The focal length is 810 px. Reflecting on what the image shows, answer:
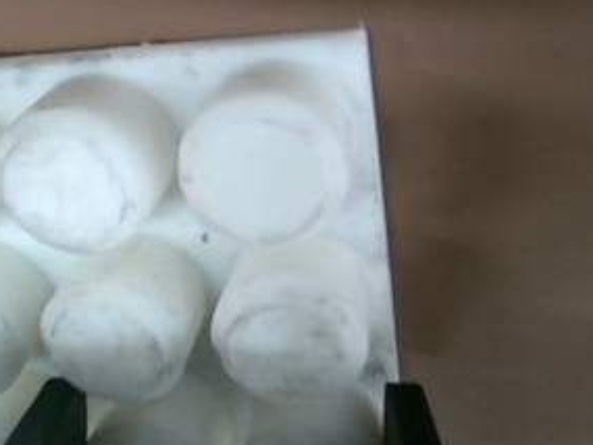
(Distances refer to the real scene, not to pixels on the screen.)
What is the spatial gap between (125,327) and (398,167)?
5.5 centimetres

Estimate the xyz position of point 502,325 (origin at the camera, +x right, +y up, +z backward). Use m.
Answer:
(0.039, -0.019, -0.155)

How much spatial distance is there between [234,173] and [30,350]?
0.191 feet

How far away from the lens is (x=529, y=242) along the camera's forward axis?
0.145 m

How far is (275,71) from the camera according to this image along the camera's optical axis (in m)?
0.128

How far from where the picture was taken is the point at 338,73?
0.129 meters

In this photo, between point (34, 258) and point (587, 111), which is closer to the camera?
point (587, 111)

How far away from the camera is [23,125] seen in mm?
126

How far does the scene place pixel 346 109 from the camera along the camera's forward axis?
13.0cm

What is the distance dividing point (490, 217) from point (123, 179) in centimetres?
6.4

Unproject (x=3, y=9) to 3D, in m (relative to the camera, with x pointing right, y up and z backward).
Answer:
(-0.054, 0.039, -0.144)

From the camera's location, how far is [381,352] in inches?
5.98

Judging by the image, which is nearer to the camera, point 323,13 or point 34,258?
point 323,13

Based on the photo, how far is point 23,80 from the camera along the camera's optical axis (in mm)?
137

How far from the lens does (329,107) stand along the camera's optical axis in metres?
0.126

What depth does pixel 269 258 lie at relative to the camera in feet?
0.451

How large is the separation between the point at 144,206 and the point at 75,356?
0.032 m

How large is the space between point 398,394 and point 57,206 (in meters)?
0.069

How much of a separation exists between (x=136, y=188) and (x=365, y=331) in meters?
0.045

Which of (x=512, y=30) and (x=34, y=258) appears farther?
(x=34, y=258)

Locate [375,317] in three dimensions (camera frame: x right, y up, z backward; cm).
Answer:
(1.4, -1.7, -14.8)
